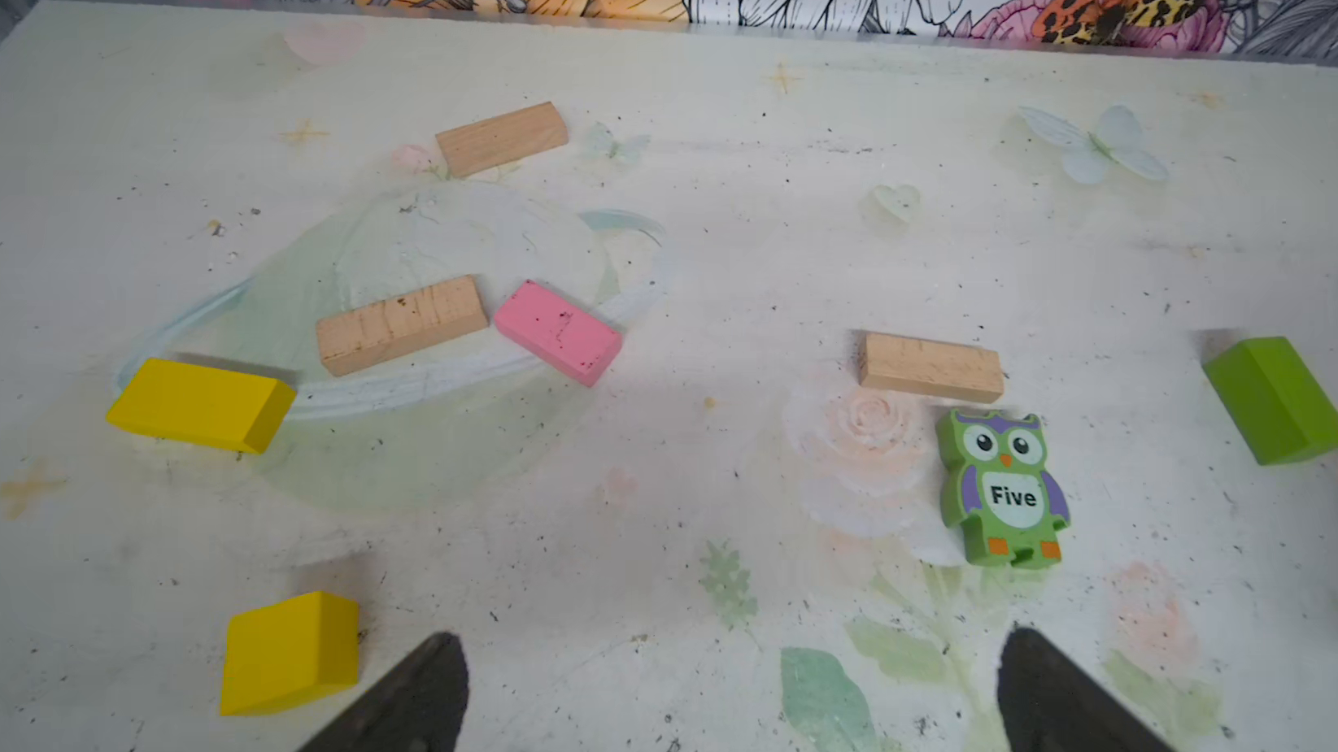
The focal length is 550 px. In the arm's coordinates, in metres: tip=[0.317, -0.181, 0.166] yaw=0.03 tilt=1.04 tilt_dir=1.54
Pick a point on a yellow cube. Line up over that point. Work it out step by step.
Yellow cube: at (286, 650)
Where the gripper would land: (689, 704)
Error right in the picture: about -0.143 m
Error up in the picture: about 0.014 m
Picture right, in the arm's axes = (cos(yaw), sin(yaw)) = (cos(0.03), sin(0.03)) = (1.000, 0.030)
Picture up, in the arm's axes = (-sin(yaw), cos(yaw)) = (-0.030, 1.000)
Move = error right * picture right + error up * picture up = -0.143 * (1.000, 0.030) + 0.014 * (-0.030, 1.000) = (-0.143, 0.010) m
Goal = tip + move = (0.317, -0.181) + (-0.143, 0.010) = (0.174, -0.171) m
Length of the move = sqrt((-0.143)^2 + 0.010^2) = 0.143 m
Lined up to begin with (within 0.02 m)? 0.143 >= 0.02, so no
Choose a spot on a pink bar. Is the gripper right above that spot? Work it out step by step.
Pink bar: at (557, 332)
Where the gripper would land: (689, 704)
Error right in the picture: about -0.074 m
Error up in the picture: about 0.153 m
Picture right, in the arm's axes = (cos(yaw), sin(yaw)) = (cos(0.03), sin(0.03)) = (1.000, 0.030)
Picture up, in the arm's axes = (-sin(yaw), cos(yaw)) = (-0.030, 1.000)
Move = error right * picture right + error up * picture up = -0.074 * (1.000, 0.030) + 0.153 * (-0.030, 1.000) = (-0.079, 0.151) m
Goal = tip + move = (0.317, -0.181) + (-0.079, 0.151) = (0.238, -0.030) m
Length of the move = sqrt((-0.079)^2 + 0.151^2) = 0.170 m
Lined up (within 0.02 m)? 0.170 >= 0.02, so no
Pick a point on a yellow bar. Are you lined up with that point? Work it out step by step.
Yellow bar: at (199, 405)
Where the gripper would land: (689, 704)
Error right in the picture: about -0.222 m
Error up in the picture: about 0.107 m
Picture right, in the arm's axes = (cos(yaw), sin(yaw)) = (cos(0.03), sin(0.03)) = (1.000, 0.030)
Picture up, in the arm's axes = (-sin(yaw), cos(yaw)) = (-0.030, 1.000)
Move = error right * picture right + error up * picture up = -0.222 * (1.000, 0.030) + 0.107 * (-0.030, 1.000) = (-0.225, 0.100) m
Goal = tip + move = (0.317, -0.181) + (-0.225, 0.100) = (0.092, -0.081) m
Length of the move = sqrt((-0.225)^2 + 0.100^2) = 0.246 m
Lined up (within 0.02 m)? 0.246 >= 0.02, so no
